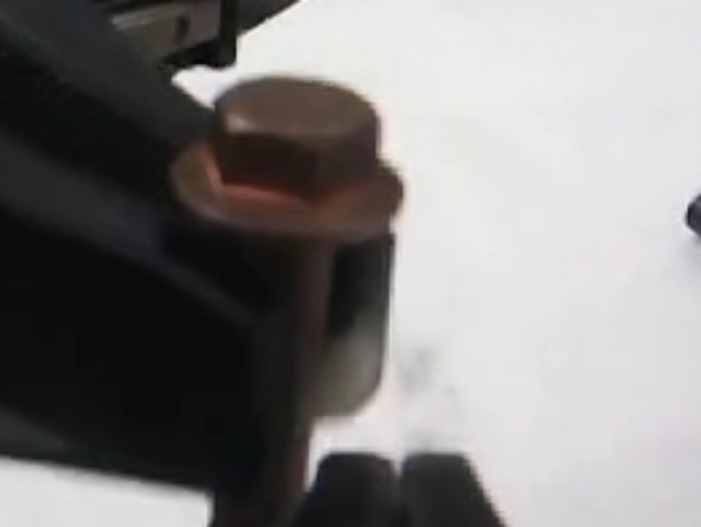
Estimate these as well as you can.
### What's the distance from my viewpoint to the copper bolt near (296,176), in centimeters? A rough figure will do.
11

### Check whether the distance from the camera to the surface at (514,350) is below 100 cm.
yes

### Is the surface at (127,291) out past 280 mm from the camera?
no

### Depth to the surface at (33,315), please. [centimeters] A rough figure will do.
12

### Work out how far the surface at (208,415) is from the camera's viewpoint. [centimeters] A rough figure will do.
11

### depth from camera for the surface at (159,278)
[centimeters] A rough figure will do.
11

